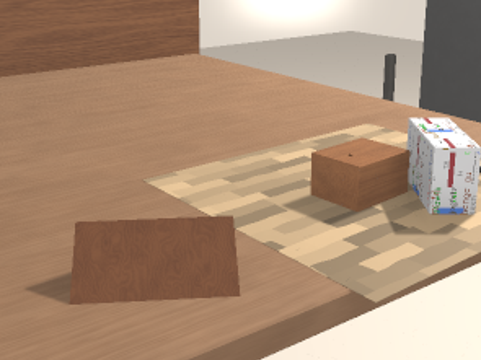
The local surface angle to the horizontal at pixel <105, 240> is 37°.
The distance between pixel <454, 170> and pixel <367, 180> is 0.087 m.
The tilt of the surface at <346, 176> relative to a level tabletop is 90°.
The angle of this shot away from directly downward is 70°.
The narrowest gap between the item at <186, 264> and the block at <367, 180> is 0.172 m.
